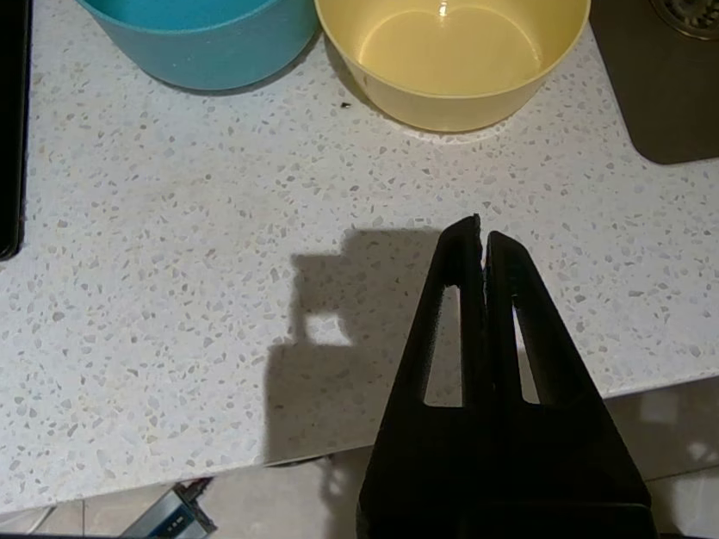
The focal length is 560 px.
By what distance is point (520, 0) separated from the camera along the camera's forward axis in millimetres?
282

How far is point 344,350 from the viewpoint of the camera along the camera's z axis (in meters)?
0.256

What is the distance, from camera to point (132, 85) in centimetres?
30.2

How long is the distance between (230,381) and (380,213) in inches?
4.06

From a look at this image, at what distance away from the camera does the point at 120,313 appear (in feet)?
0.888

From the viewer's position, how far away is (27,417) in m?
0.260

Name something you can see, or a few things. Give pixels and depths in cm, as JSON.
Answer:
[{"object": "yellow bowl", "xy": [453, 34], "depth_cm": 29.3}]

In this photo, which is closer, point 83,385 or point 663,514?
point 83,385

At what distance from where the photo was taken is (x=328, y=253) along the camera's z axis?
0.268 metres

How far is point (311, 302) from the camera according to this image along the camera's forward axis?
26.3cm

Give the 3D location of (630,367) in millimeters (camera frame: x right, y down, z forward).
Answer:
(123, 44, 241)

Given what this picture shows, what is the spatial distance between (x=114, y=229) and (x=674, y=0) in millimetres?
324

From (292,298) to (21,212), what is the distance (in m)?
0.140

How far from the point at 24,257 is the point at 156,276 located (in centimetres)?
6.4

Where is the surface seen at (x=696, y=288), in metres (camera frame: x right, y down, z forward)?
(0.159, 0.009, 0.247)

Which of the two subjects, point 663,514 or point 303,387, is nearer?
point 303,387

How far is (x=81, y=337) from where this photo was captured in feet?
0.883
